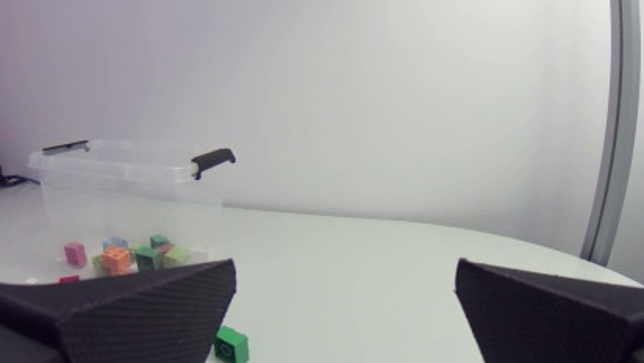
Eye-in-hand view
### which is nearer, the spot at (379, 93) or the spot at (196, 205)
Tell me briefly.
The spot at (196, 205) is closest.

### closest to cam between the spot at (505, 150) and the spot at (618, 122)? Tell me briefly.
That's the spot at (618, 122).

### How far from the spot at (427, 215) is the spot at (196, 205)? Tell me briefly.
The distance is about 56.3 centimetres.

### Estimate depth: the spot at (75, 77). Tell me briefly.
78.1 centimetres from the camera.

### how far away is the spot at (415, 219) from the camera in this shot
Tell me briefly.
The camera is 82.0 centimetres from the spot at (415, 219).

